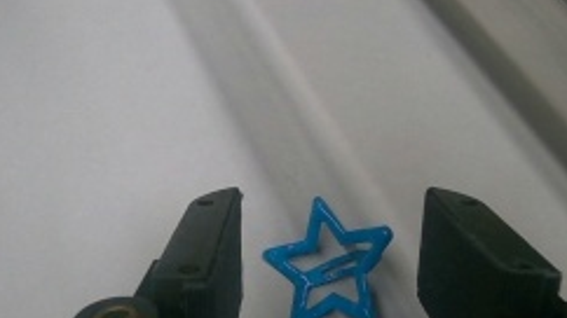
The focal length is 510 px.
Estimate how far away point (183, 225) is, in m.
0.08
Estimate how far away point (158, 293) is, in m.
0.07
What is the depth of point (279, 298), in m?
0.12
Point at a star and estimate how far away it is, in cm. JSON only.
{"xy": [364, 242], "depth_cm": 12.2}
